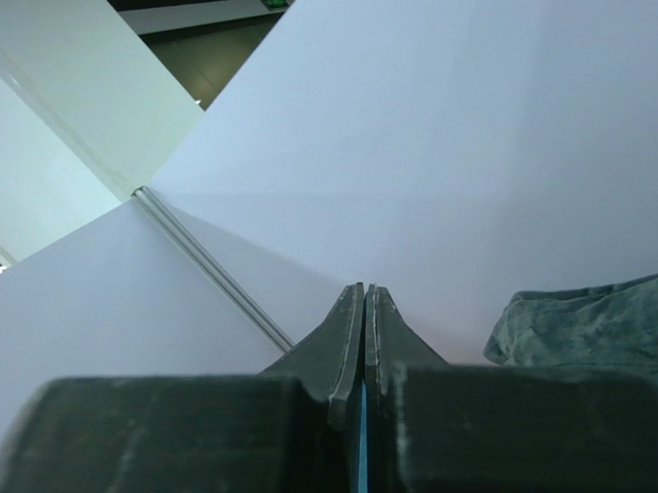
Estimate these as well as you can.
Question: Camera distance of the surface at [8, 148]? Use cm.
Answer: 147.5 centimetres

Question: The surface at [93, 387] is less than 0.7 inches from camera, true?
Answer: no

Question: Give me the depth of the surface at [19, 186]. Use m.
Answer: 1.556 metres

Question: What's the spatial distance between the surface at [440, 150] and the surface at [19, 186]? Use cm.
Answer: 145.5 centimetres

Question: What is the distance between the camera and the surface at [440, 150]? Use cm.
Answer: 79.0 centimetres

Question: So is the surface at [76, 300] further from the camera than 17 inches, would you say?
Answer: yes

